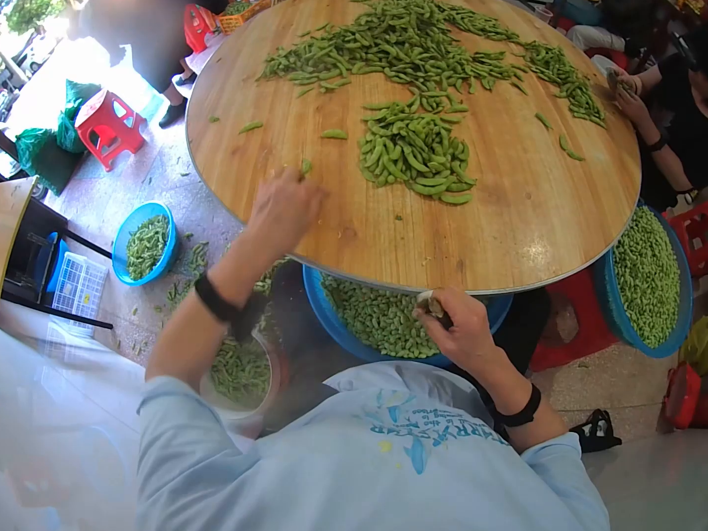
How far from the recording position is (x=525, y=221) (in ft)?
1.376

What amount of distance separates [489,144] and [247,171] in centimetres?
42.2

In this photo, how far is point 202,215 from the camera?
1347 millimetres

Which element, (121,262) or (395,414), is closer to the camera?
(395,414)

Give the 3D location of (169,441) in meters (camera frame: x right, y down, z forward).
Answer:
(-0.162, 0.155, 0.199)

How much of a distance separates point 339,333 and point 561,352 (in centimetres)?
86.3

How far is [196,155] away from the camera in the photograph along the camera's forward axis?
0.508 meters

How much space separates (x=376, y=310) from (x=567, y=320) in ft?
3.294

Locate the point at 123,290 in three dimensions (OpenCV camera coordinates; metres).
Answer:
(-1.233, 0.136, 1.282)

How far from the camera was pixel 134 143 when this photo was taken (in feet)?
4.976

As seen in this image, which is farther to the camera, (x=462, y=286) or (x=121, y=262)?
(x=121, y=262)

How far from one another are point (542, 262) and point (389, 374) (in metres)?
0.286

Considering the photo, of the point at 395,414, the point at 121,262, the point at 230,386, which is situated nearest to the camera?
the point at 395,414

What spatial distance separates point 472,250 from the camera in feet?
1.358

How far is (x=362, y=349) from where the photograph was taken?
546 mm

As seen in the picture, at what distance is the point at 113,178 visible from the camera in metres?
1.494

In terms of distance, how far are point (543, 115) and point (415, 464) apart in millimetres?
645

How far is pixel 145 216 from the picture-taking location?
1.338 m

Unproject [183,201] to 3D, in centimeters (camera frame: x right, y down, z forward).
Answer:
(-88.4, -33.2, 138.2)

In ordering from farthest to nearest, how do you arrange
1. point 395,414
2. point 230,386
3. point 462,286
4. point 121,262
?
1. point 121,262
2. point 230,386
3. point 462,286
4. point 395,414

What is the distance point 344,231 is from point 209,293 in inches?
8.21

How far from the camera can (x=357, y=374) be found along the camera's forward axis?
1.441 ft
